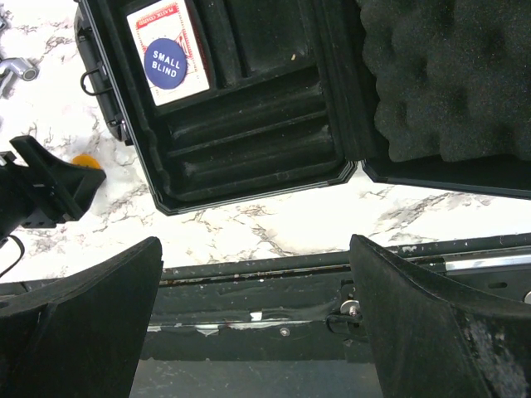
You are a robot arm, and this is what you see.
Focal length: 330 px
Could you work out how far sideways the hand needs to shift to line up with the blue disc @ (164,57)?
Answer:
Left by 9.6 cm.
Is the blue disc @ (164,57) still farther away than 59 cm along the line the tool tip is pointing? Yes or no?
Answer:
No.
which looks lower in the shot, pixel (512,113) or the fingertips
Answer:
The fingertips.
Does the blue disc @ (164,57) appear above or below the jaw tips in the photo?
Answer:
Above.
